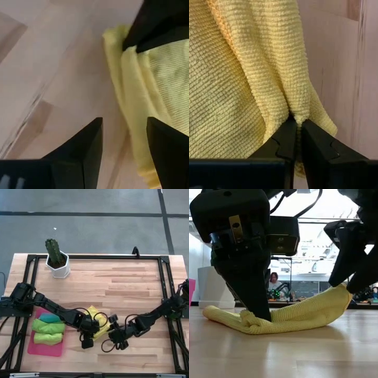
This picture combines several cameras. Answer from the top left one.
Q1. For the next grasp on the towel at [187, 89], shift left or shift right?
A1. right

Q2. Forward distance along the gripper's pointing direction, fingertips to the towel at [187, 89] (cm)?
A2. approximately 7.7 centimetres

